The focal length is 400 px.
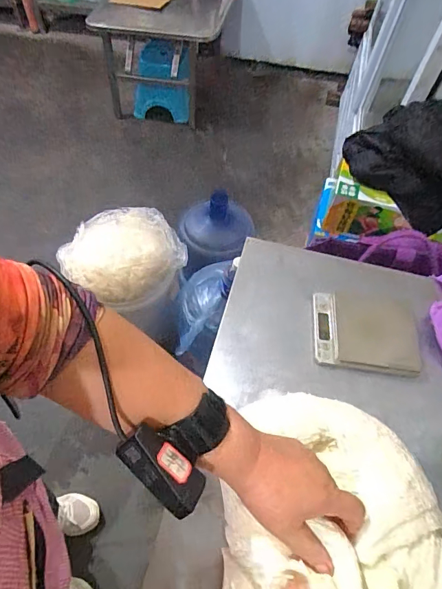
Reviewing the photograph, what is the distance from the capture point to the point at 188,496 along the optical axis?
0.980ft

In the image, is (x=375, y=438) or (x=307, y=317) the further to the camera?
(x=307, y=317)

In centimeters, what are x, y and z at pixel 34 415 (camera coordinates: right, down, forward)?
(-58.5, 37.5, 114.7)

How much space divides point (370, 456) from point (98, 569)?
1.006 metres

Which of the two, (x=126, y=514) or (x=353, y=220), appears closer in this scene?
(x=353, y=220)

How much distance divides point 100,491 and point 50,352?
40.77 inches

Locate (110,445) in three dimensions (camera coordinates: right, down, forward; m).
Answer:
(-0.341, 0.452, 1.148)

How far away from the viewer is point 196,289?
1.066 metres

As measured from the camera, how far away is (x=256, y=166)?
2.040m

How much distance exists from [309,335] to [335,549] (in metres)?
0.263

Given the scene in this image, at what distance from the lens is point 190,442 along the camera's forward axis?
0.331 metres

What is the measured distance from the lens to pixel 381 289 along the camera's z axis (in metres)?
0.598

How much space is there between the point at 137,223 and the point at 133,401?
2.969 ft

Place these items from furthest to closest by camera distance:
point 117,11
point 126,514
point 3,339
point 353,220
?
point 117,11
point 126,514
point 353,220
point 3,339

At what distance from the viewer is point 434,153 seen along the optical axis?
83.2 centimetres

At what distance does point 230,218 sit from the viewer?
122.3 cm

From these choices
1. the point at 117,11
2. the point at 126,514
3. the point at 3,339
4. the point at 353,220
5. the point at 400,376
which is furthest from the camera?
the point at 117,11

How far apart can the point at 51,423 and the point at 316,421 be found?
97.6 cm

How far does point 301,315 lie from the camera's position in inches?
23.02

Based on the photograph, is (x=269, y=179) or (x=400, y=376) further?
(x=269, y=179)

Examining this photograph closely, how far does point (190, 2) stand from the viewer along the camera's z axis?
198.3cm

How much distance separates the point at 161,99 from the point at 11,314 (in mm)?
2065

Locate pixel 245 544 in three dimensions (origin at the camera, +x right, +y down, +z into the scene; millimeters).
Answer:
(17, 227, 370)
